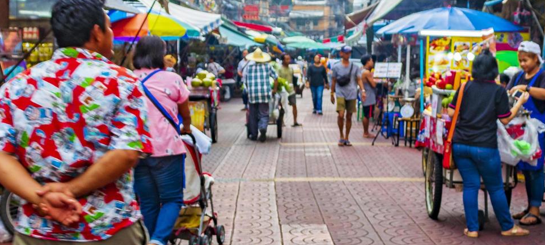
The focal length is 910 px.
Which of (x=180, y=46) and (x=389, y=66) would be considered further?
(x=180, y=46)

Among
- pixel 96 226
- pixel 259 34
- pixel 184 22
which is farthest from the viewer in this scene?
pixel 259 34

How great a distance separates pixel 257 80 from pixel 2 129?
13711mm

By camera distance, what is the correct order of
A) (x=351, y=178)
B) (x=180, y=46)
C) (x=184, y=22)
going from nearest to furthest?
(x=351, y=178) → (x=184, y=22) → (x=180, y=46)

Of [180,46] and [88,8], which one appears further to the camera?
[180,46]

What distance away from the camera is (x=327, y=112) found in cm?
2854

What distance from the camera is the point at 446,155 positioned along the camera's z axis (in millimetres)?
8601

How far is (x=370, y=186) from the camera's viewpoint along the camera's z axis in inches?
456

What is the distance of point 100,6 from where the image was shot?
137 inches

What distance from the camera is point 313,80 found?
2460cm

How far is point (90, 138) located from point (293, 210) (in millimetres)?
6569

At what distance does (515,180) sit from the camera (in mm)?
9185

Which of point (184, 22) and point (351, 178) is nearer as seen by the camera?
point (351, 178)

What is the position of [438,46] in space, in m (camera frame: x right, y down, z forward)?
(2.99, -1.38, 16.32)

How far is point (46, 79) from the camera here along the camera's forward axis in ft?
10.8

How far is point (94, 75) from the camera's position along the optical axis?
331cm

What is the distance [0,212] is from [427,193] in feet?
13.5

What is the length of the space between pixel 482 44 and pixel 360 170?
9.04 feet

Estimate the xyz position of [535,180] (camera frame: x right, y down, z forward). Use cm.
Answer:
(252, 55, 865)

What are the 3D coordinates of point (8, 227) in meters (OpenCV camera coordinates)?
(-2.32, 0.92, 8.18)

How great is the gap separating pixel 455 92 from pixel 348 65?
9.40 m

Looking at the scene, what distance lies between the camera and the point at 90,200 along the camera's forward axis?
10.8ft

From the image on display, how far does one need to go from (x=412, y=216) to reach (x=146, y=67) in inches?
144
